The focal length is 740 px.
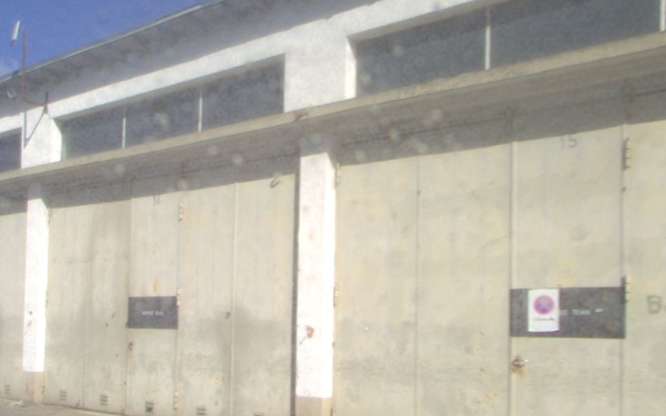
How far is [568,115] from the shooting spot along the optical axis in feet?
26.1

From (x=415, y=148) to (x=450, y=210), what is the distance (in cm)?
84

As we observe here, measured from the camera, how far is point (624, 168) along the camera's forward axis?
7.55 meters

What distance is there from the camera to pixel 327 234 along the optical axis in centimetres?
928

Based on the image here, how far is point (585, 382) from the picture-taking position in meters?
7.42

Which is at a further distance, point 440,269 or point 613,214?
point 440,269

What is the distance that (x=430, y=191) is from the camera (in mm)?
8644

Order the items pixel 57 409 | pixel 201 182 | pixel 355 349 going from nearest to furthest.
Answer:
pixel 355 349 → pixel 201 182 → pixel 57 409

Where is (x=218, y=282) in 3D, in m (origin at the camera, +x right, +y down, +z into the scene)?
(-1.60, 0.99, 10.28)

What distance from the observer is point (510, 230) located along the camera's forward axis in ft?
26.4

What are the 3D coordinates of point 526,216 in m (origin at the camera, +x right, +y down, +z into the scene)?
(1.96, 0.11, 8.00)

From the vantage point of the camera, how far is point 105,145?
1215cm

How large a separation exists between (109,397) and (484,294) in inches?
248

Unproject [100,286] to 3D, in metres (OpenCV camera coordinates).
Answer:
(-3.76, 1.21, 11.68)

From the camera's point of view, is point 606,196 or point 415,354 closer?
point 606,196

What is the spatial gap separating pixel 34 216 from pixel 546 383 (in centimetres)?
917

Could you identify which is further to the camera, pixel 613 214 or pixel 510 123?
pixel 510 123

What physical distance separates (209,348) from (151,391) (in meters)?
1.36

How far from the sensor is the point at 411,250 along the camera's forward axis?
8.68 m

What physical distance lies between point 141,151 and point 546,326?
20.2 feet

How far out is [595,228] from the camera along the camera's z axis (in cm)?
763

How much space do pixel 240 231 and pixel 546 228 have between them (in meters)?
4.11

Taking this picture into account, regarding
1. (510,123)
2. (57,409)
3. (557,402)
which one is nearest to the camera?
(557,402)
